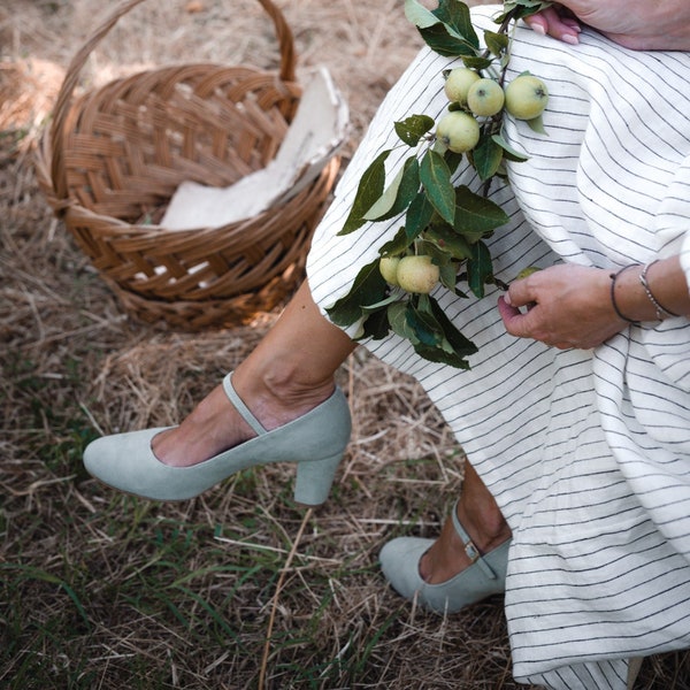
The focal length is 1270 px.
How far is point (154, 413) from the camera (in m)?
1.704
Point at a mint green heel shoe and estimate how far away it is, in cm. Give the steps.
Position in the image: (266, 447)
Endpoints: (89, 470), (349, 441)
Size in the image = √((349 - 89)² + (470 - 441)²) = 262 px
Physical size ≈ 28.0 cm
Depth = focal length · physical size / size in the image = 1270 · 28.0 / 262 = 135.7 cm
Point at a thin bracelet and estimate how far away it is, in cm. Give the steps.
Position in the image: (651, 297)
Endpoints: (642, 269), (665, 317)
Size in the image = √((665 - 642)² + (317 - 269)²) = 53 px
Physical size ≈ 4.3 cm
Depth = focal length · physical size / size in the image = 1270 · 4.3 / 53 = 103.0 cm
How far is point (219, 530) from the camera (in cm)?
153.8
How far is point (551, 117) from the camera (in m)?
1.092
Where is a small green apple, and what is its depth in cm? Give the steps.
Position in the image: (526, 97)
Endpoints: (518, 119), (534, 77)
Size in the image = √((534 - 518)² + (119 - 77)²) = 45 px
Physical size ≈ 3.7 cm
Depth = focal length · physical size / size in the image = 1270 · 3.7 / 45 = 104.4 cm
